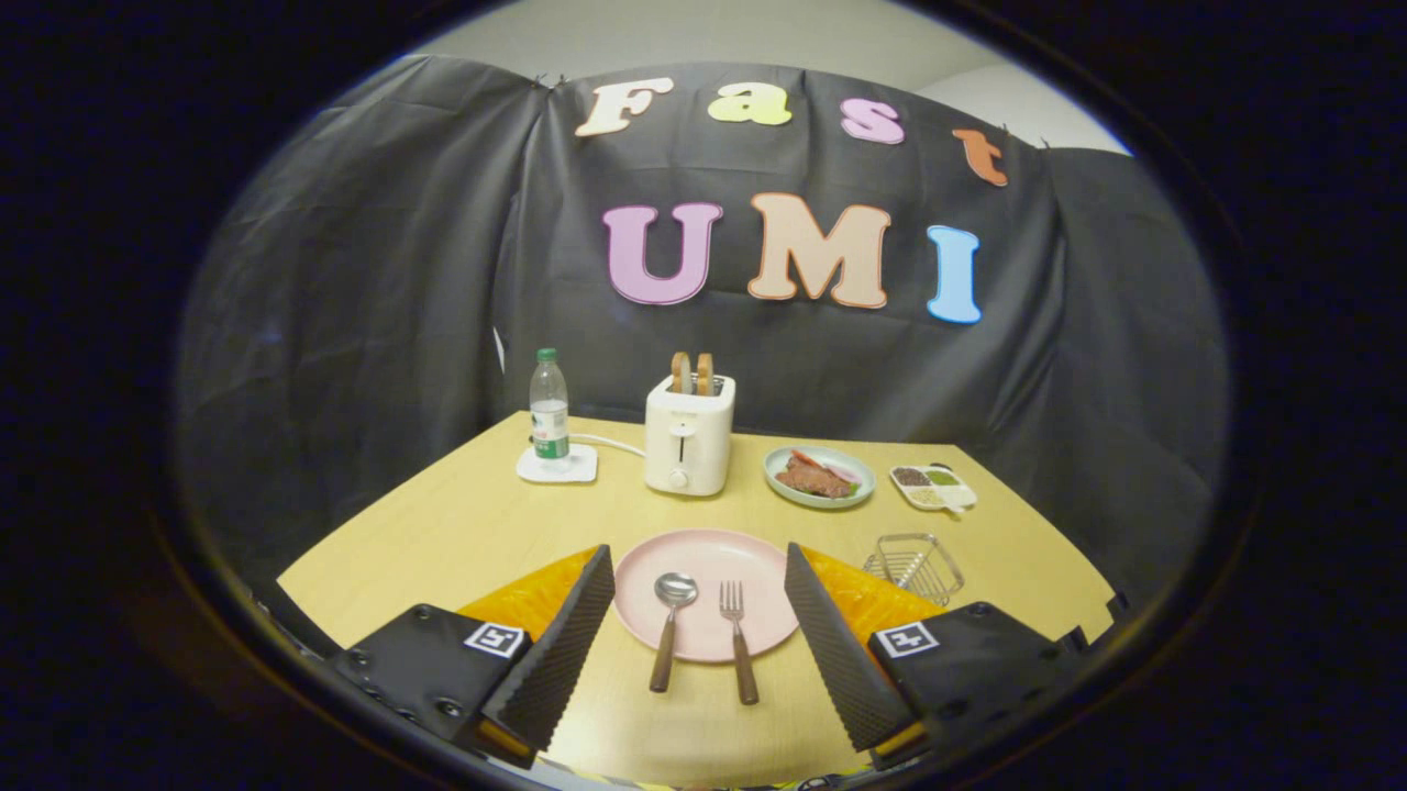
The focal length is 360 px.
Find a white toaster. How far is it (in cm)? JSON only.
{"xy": [686, 419], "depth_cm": 49.0}
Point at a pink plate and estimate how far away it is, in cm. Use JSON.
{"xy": [716, 556], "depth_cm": 39.3}
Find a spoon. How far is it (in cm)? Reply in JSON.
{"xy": [676, 589], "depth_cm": 33.2}
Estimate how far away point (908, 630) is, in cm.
6.3
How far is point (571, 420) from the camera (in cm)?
79.0
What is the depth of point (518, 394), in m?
0.898
